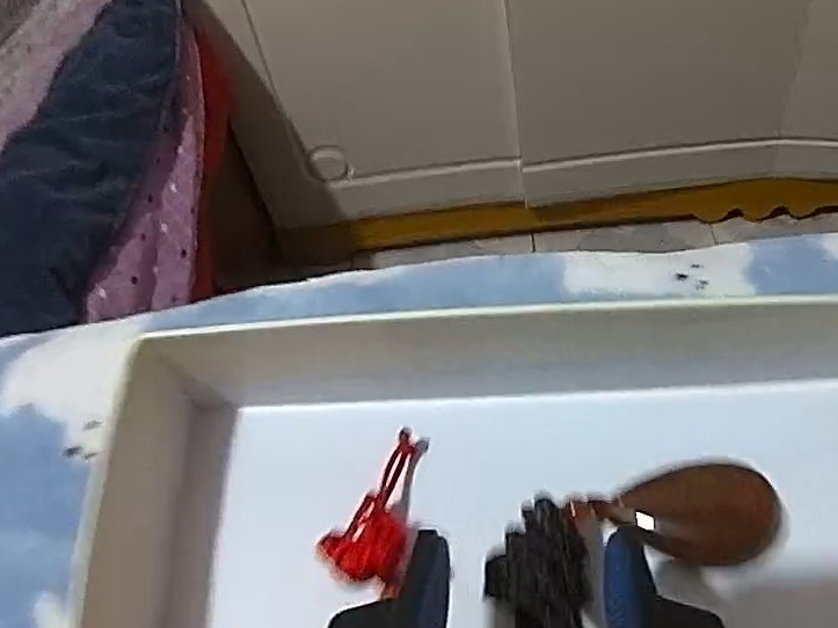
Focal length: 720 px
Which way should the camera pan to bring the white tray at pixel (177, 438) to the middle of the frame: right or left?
left
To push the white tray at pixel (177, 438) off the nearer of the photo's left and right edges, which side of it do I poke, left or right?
right
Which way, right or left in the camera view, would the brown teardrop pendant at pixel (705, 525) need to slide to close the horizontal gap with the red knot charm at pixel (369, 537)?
left
